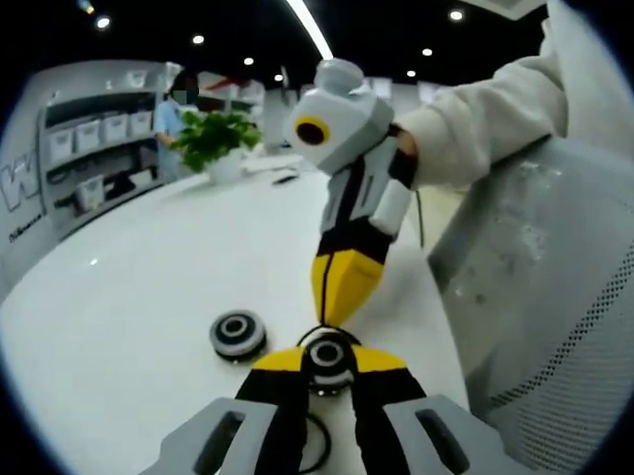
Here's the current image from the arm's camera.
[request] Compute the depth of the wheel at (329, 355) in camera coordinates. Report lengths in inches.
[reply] That's 4.7 in.
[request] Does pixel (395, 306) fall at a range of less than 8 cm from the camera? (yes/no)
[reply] no
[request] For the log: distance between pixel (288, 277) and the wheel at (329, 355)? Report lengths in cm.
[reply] Estimated: 11.6 cm.
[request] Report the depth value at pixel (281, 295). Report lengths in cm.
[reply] Its depth is about 20.2 cm.
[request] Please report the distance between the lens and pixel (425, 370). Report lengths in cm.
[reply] Pixel (425, 370) sits about 11.7 cm away.
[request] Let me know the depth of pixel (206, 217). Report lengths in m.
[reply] The camera is 0.423 m from pixel (206, 217).
